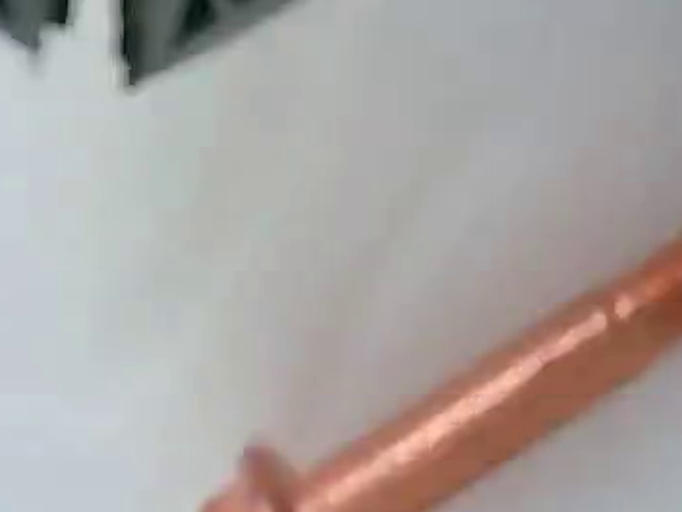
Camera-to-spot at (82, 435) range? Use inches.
7.9in.
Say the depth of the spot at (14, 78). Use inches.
8.9in.
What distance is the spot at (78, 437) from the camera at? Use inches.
7.9in.
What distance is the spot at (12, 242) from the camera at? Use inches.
8.3in.
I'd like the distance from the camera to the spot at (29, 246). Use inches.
8.3in.
